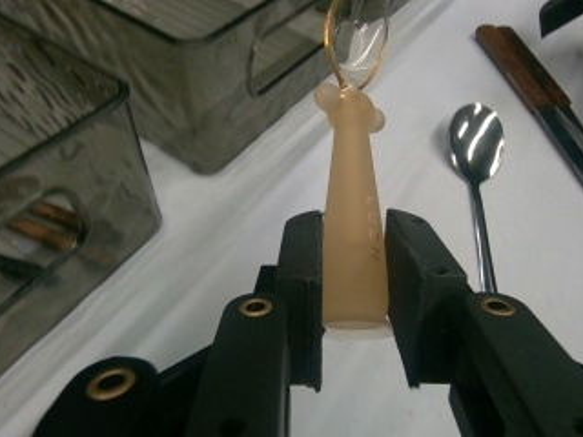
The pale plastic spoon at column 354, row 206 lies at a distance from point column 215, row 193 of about 11.7cm.
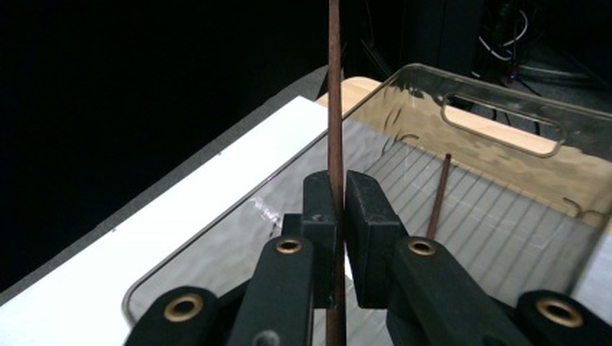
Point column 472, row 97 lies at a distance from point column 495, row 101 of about 1.6cm.
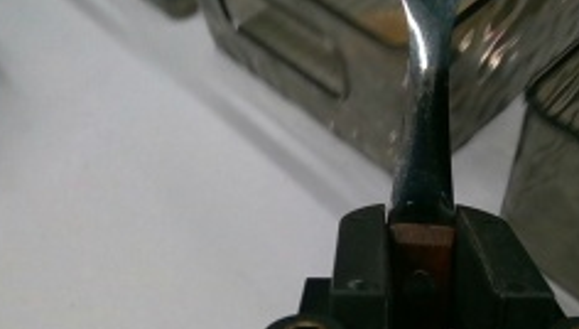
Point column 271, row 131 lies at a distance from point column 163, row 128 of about 5.5cm.
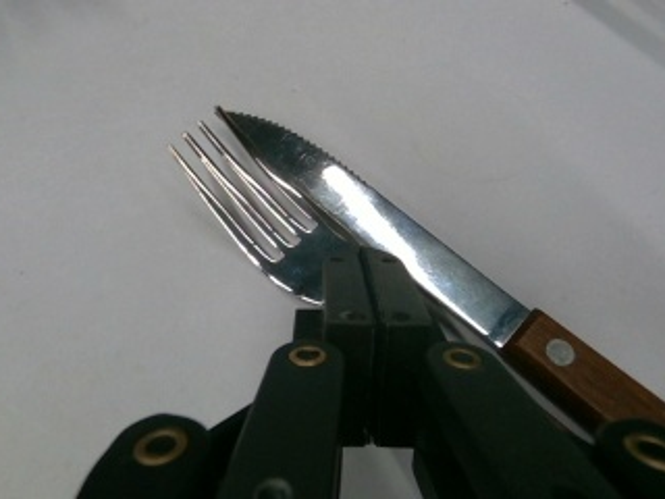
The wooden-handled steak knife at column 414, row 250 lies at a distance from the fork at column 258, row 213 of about 5.1cm.
